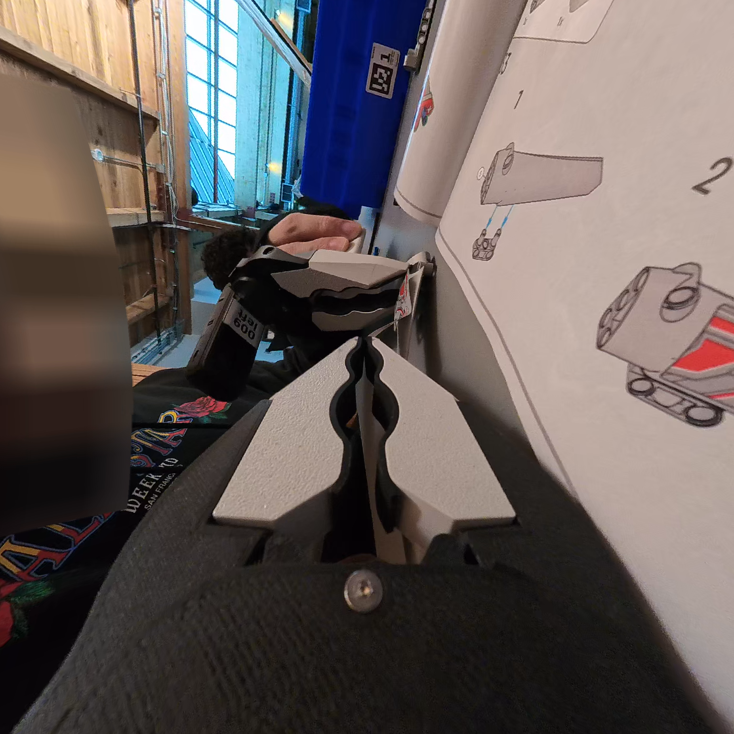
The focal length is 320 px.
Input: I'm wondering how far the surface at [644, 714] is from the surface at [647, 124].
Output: Roughly 4.0 in.
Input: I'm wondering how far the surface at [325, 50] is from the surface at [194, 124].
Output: Roughly 250.5 in.
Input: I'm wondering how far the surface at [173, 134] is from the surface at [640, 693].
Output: Roughly 241.3 in.
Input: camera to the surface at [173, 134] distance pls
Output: Roughly 174.9 in.
